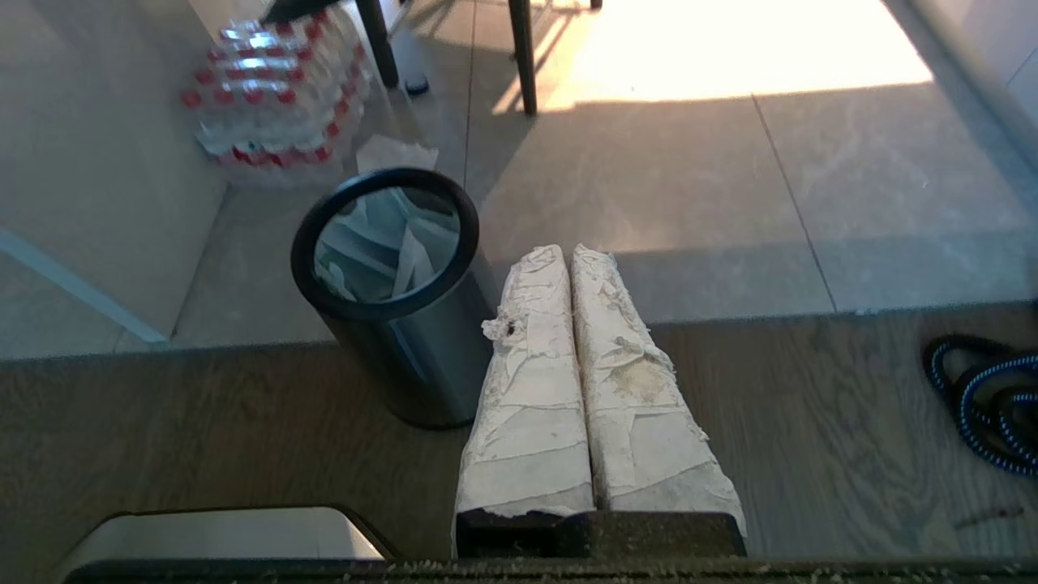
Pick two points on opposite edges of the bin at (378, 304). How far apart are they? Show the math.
Actual size ≈ 16.6 cm
Edge pixels: (318, 313), (479, 289)
Apparent size = √((479 - 318)² + (313 - 289)²) = 163 px
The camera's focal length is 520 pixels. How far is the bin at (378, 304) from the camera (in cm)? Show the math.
Depth = focal length · actual size / apparent size = 520 · 16.6 / 163 = 53.0 cm
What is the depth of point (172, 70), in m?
0.940
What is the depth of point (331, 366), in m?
0.854
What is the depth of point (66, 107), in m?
0.733
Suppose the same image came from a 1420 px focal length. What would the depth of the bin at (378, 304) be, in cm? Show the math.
Depth = focal length · actual size / apparent size = 1420 · 16.6 / 163 = 144.6 cm
